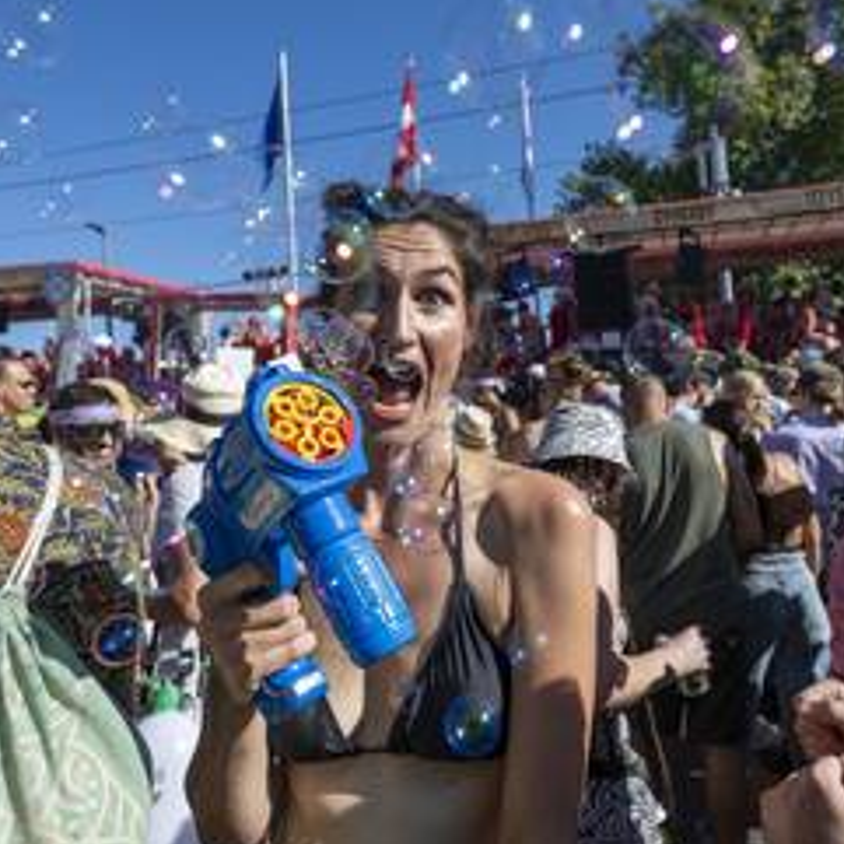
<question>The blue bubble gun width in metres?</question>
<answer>0.12</answer>
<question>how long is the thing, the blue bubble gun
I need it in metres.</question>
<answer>0.25</answer>
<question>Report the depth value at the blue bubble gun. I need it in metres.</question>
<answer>0.98</answer>
